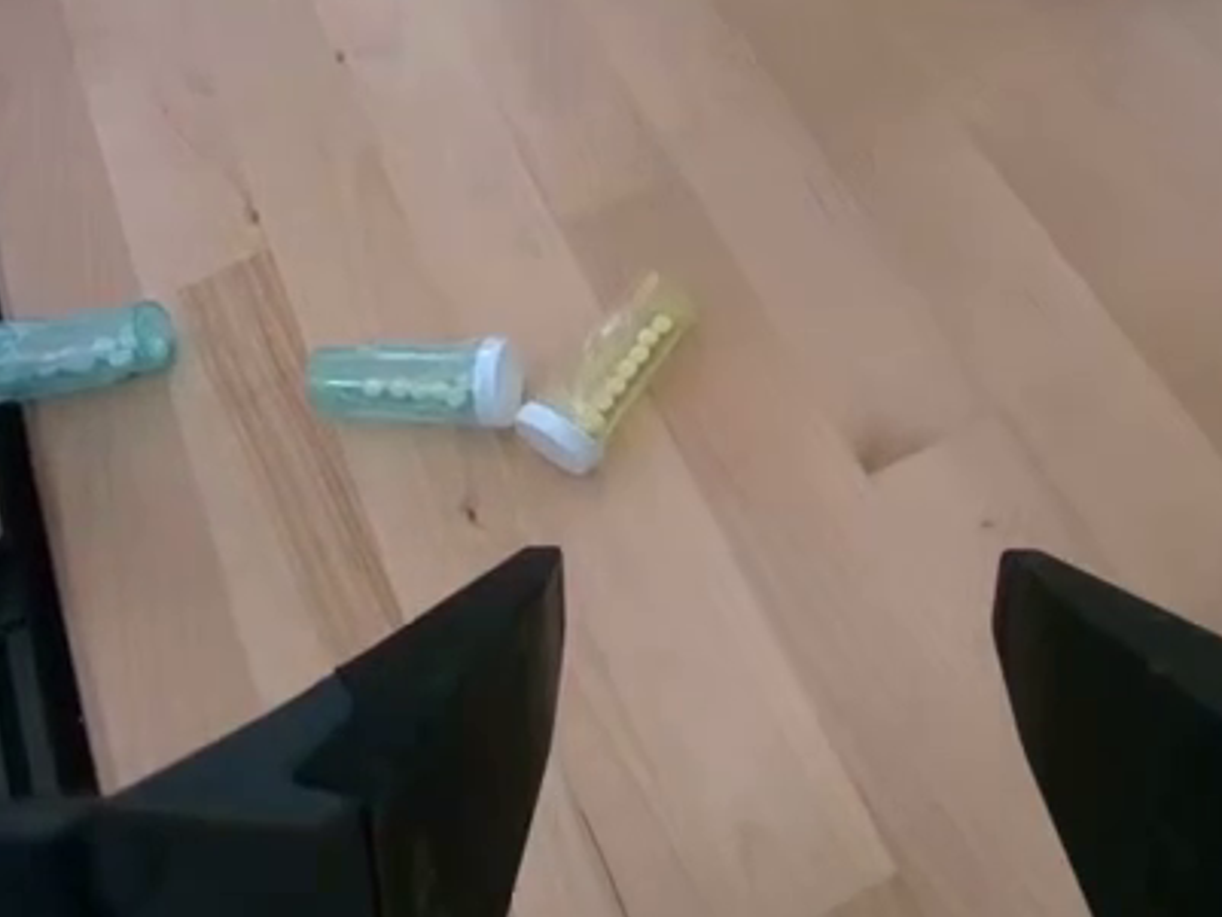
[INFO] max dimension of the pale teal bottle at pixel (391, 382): 0.066 meters.
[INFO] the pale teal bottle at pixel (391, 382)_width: 0.023 meters.
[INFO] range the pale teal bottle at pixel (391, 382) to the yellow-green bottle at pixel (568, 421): 0.059 meters.
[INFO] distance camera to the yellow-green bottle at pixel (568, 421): 0.286 meters.
